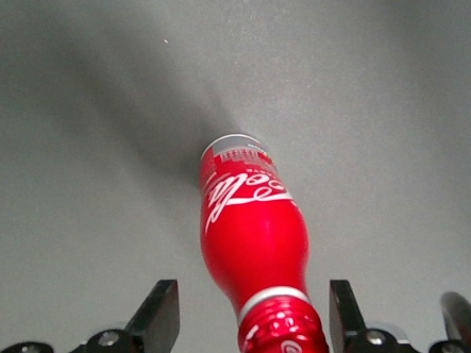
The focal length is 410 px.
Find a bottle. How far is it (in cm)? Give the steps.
Location: (253, 230)
Endpoints: (214, 280), (307, 249)
Size in the image = sqrt((307 - 214)^2 + (280 - 249)^2) = 98 px
True size ≈ 4.2 cm
Distance from the camera = focal length * true size / size in the image = 410 * 4.2 / 98 = 17.6 cm
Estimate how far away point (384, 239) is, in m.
0.339
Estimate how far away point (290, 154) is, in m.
0.294
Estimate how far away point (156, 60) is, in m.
0.253
